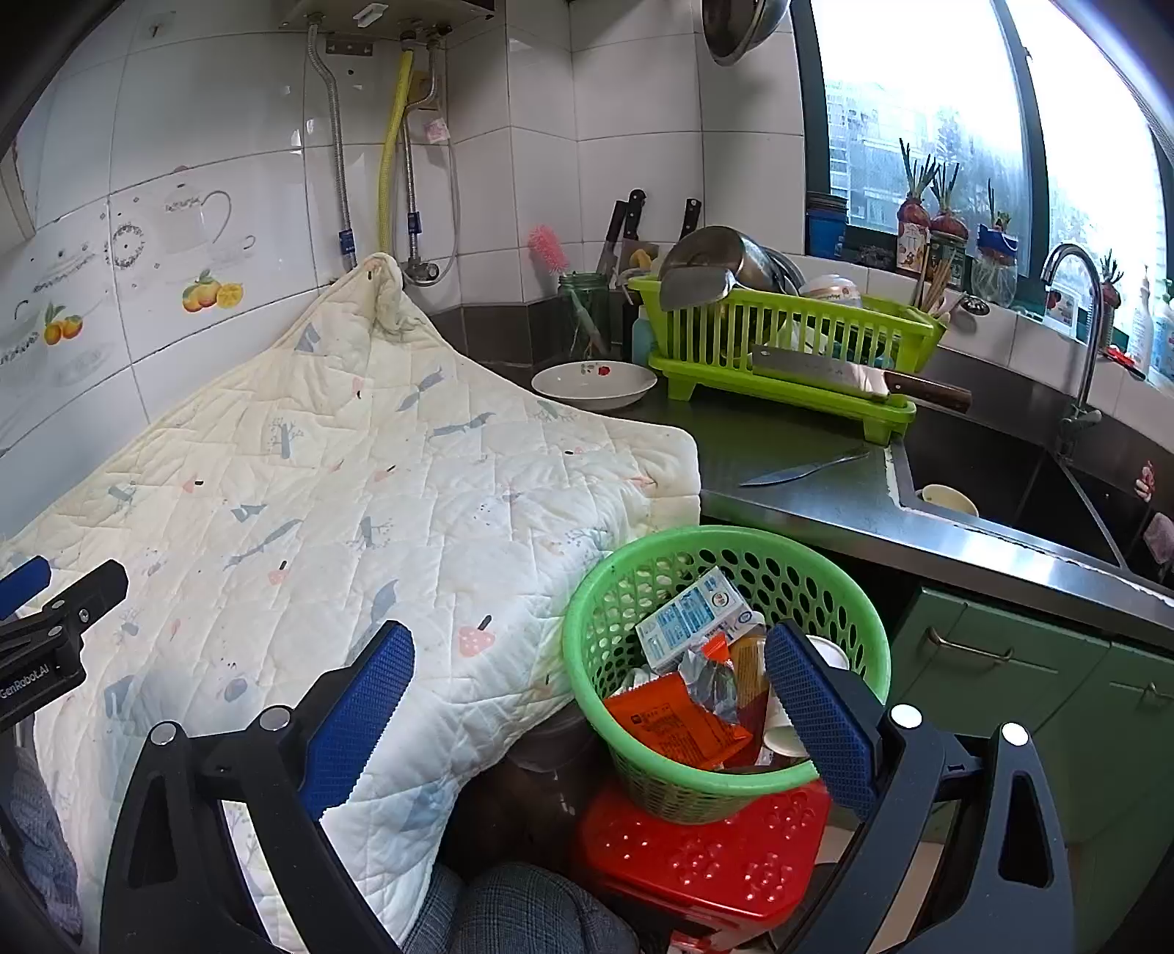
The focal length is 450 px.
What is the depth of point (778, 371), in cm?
52.5
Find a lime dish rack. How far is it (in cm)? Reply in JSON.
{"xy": [703, 346], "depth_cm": 57.6}
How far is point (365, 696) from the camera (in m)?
0.083
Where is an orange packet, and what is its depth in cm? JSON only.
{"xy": [658, 713], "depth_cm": 29.1}
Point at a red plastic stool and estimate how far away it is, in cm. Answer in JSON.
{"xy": [735, 875], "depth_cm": 33.5}
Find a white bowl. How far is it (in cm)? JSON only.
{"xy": [593, 385], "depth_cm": 68.4}
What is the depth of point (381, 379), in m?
0.586
